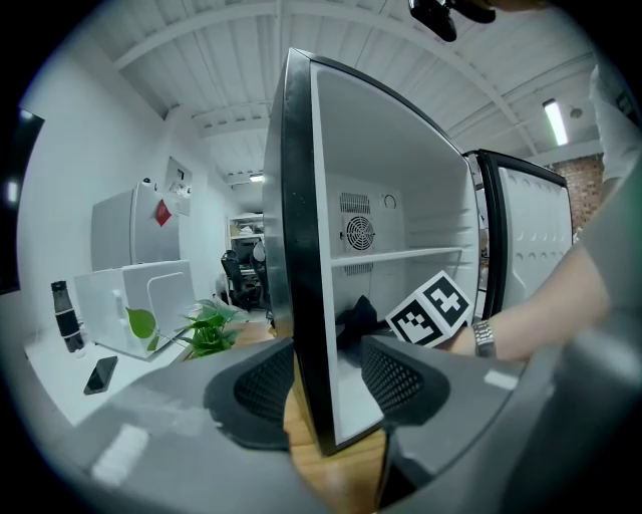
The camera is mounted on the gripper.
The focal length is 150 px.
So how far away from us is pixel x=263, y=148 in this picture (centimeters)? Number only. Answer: 228.7
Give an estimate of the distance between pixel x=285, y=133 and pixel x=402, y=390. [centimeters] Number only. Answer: 17.1
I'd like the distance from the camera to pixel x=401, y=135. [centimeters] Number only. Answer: 18.6
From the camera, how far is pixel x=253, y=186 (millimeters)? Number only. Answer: 3424
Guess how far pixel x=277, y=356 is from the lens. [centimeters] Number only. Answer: 8.8
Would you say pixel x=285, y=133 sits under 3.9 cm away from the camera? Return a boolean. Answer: False
